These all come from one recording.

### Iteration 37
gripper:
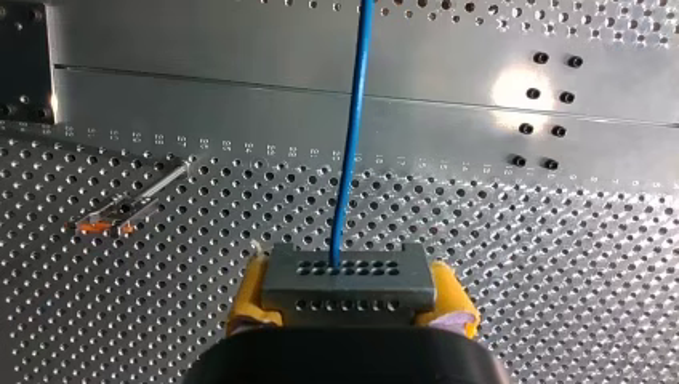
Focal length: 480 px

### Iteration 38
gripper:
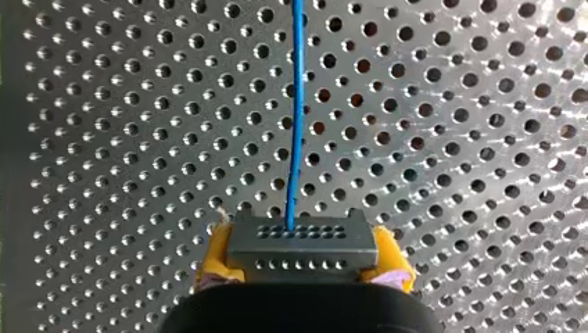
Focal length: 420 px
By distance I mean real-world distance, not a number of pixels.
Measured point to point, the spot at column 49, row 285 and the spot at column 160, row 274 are 0.092 m apart.
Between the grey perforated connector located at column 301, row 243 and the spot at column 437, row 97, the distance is 0.159 m.
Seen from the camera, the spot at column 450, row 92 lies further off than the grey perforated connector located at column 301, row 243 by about 0.121 m.
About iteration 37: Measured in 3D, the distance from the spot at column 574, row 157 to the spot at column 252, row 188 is 0.298 m.
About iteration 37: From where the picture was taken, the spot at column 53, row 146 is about 0.436 m away.
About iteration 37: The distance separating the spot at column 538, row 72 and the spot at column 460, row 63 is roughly 0.069 m.
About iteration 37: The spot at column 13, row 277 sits 0.474 m from the camera.
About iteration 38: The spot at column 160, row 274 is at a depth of 0.302 m.
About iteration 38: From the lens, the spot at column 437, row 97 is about 0.242 m away.
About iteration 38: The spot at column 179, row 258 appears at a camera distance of 0.296 m.
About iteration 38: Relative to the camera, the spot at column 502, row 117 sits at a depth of 0.241 m.
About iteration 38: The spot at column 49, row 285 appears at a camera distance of 0.318 m.
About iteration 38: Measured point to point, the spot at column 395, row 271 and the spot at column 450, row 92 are 0.157 m apart.
